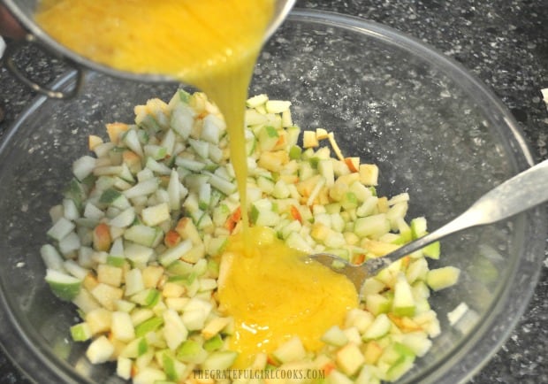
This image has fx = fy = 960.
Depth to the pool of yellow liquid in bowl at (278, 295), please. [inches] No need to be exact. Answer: 18
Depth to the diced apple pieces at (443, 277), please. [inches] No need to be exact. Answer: 18
